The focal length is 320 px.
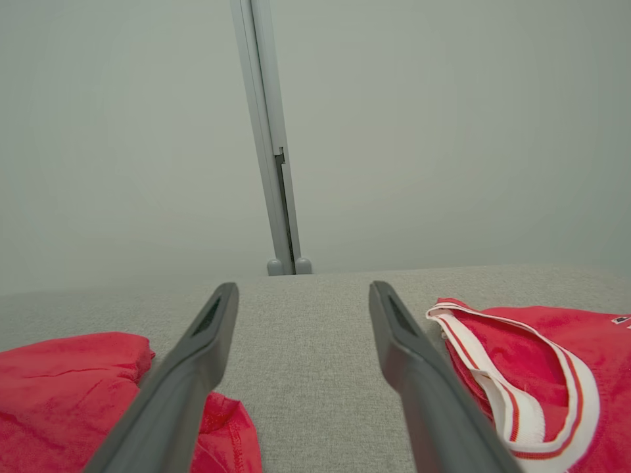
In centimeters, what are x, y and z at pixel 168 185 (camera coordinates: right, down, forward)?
(-34.7, -12.0, 74.9)

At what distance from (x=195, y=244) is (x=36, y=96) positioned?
0.479 m

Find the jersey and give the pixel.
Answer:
[600, 368]

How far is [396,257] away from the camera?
77.1 cm

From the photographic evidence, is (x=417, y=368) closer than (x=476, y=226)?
Yes

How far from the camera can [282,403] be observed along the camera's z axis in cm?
23.8

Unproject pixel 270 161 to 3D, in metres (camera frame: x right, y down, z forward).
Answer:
(-0.102, -0.164, 0.721)

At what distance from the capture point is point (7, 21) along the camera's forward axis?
64.8 cm

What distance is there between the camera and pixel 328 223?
0.754 meters

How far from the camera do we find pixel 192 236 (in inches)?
31.07

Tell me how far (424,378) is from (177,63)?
0.769 metres

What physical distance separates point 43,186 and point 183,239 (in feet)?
1.224

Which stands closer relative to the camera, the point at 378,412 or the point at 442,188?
the point at 378,412

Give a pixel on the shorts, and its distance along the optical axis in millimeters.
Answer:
(42,387), 203 millimeters

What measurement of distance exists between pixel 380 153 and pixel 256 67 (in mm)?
302

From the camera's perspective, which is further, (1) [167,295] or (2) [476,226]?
(2) [476,226]

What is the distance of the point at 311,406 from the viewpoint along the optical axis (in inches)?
9.17

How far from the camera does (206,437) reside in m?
0.203

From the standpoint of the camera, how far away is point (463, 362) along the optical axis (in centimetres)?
23.6
